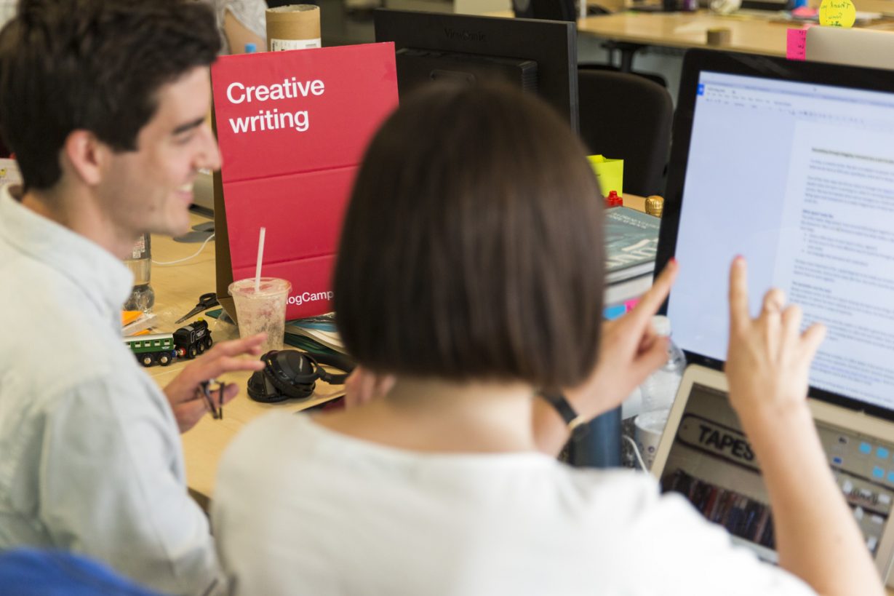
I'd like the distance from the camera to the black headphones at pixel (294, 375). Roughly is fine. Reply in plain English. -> It's roughly 8 feet from the lens.
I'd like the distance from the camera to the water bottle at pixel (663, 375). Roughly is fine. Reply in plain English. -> It's roughly 7 feet from the lens.
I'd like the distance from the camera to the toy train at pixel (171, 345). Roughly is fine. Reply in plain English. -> It's roughly 8 feet from the lens.
